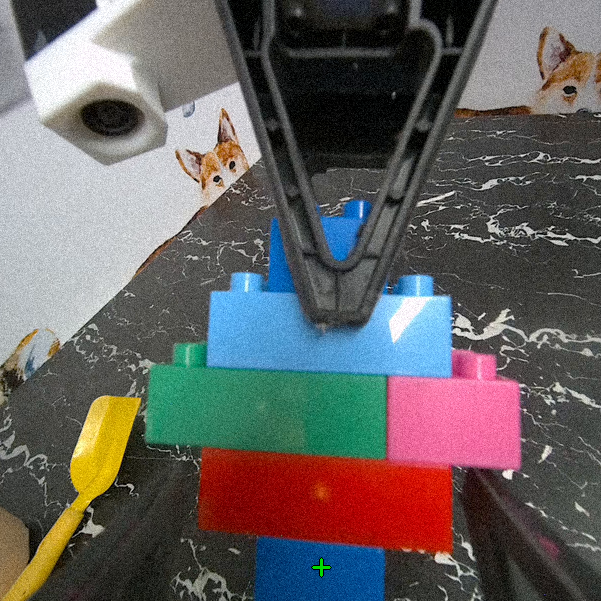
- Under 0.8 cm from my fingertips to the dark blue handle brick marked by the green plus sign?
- No.
